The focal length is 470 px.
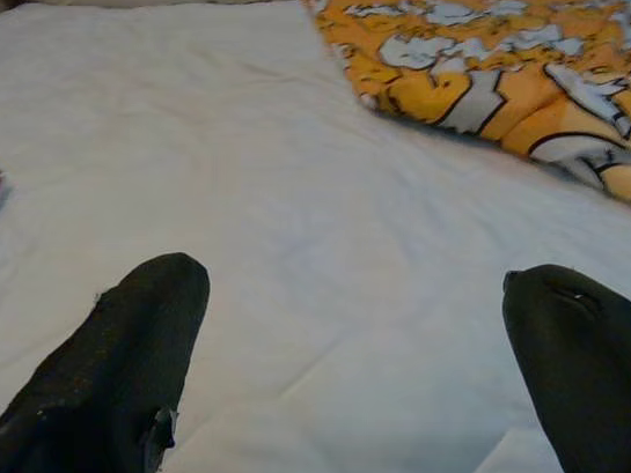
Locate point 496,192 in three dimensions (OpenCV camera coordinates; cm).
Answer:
(18.9, -4.6, 49.5)

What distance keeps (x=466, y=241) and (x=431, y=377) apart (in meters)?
0.151

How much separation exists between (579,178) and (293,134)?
332mm

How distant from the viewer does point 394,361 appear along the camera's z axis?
1.108 ft

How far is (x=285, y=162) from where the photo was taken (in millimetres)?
543

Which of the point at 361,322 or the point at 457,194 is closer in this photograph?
the point at 361,322

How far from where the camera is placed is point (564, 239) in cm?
43.3

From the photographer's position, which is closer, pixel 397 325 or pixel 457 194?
pixel 397 325

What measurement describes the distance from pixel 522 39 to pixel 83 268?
0.877 meters

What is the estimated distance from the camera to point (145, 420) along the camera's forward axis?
0.070 m

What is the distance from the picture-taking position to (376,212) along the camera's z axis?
0.468 meters

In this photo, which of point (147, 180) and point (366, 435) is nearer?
point (366, 435)

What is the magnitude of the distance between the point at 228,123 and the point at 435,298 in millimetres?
378

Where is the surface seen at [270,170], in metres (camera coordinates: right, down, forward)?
(-0.050, -0.073, 0.529)

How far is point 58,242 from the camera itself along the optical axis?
426 mm

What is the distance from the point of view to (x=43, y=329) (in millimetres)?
349

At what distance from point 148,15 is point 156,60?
309 mm

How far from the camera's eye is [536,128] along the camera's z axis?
20.23 inches

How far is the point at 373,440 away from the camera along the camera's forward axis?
0.309m

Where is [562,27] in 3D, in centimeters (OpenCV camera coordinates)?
(51.4, -43.6, 98.7)

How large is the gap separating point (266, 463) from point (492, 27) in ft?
3.176

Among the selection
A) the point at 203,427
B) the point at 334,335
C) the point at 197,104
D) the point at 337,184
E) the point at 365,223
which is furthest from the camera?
the point at 197,104

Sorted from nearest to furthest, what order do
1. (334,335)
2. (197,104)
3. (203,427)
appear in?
(203,427) → (334,335) → (197,104)
